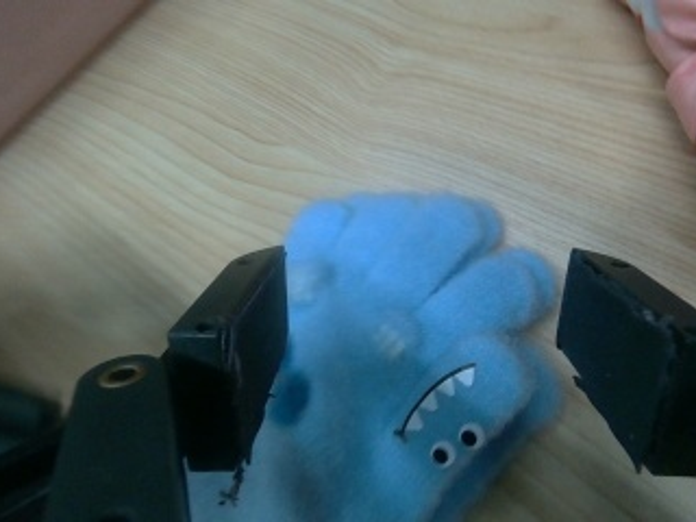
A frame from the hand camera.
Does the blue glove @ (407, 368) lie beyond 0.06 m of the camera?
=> yes
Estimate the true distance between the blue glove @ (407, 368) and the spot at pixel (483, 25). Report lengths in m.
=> 0.144 m
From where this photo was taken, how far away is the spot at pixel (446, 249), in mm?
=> 138 mm
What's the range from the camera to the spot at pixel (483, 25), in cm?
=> 18.5 cm
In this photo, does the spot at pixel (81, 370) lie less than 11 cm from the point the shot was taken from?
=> no
